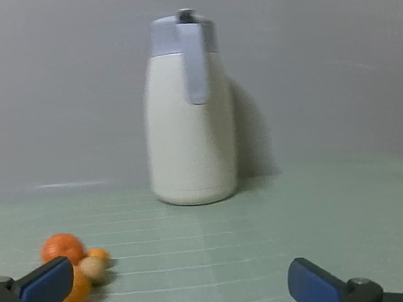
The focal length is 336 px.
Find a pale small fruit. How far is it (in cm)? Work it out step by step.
Location: (93, 270)
Edge pixels: (85, 257), (104, 277)
Apparent size = √((104 − 85)² + (277 − 257)²) = 28 px
Actual size ≈ 2.5 cm
Depth = focal length × actual size / apparent size = 336 × 2.5 / 28 = 30.0 cm
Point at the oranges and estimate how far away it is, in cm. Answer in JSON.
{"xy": [63, 246], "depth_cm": 29.9}
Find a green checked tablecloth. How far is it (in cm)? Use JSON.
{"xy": [324, 227], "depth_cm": 37.5}
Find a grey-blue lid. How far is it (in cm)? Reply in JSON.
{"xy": [165, 38], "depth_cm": 44.0}
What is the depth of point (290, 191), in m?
0.511
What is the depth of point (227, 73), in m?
0.576
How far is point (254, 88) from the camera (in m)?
0.584
